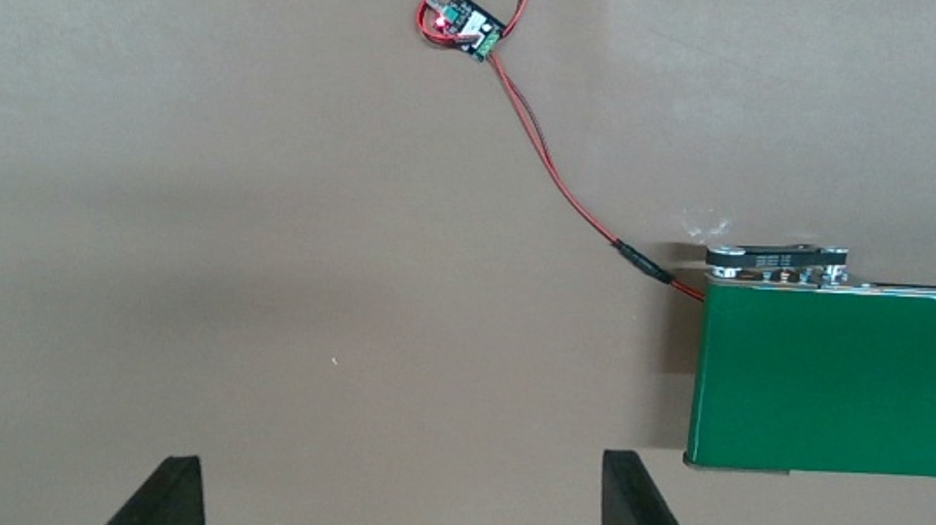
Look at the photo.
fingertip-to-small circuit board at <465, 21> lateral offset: Right by 2.3 centimetres.
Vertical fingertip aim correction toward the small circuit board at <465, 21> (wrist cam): Up.
